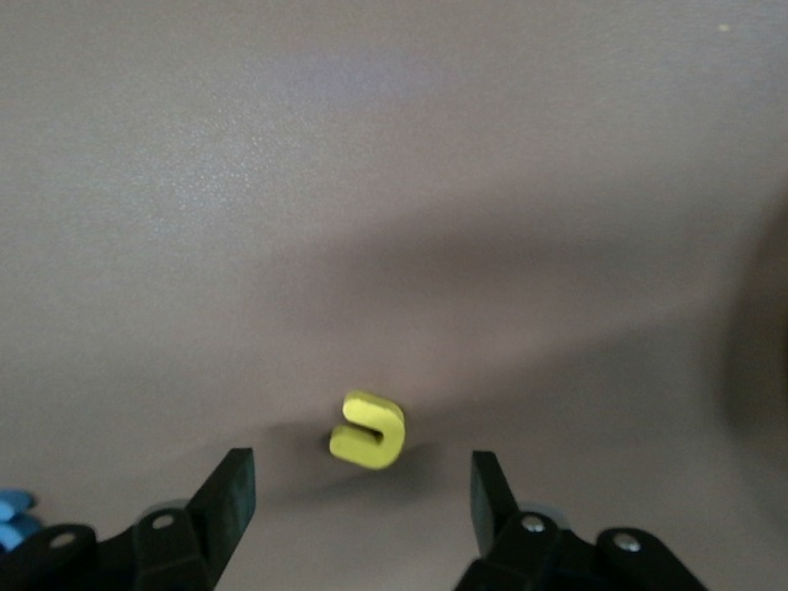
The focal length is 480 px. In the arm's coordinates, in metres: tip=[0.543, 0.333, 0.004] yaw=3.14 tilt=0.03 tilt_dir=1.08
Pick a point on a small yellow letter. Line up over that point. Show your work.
Small yellow letter: pixel (373, 446)
Spot straight below the gripper: (366, 463)
Error right in the picture: about 0.002 m
Error up in the picture: about 0.007 m
Picture right, in the arm's axes = (cos(yaw), sin(yaw)) = (cos(3.14), sin(3.14)) = (-1.000, 0.002)
Picture up, in the arm's axes = (-sin(yaw), cos(yaw)) = (-0.002, -1.000)
Move = error right * picture right + error up * picture up = 0.002 * (-1.000, 0.002) + 0.007 * (-0.002, -1.000) = (-0.002, -0.007) m
Target = tip + move = (0.543, 0.333) + (-0.002, -0.007) = (0.541, 0.326) m
Length of the move = sqrt((-0.002)^2 + (-0.007)^2) = 0.007 m
Already lined up (within 0.02 m)? 0.007 < 0.02, so yes
